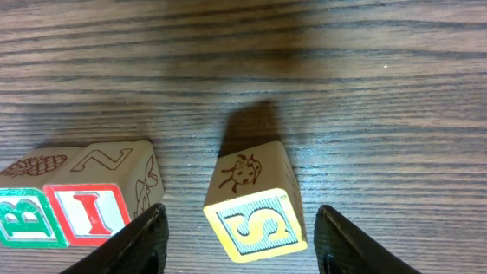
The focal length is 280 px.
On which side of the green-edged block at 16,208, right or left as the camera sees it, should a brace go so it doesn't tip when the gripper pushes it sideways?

left

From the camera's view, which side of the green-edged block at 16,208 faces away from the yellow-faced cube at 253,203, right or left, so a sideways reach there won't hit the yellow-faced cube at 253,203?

left

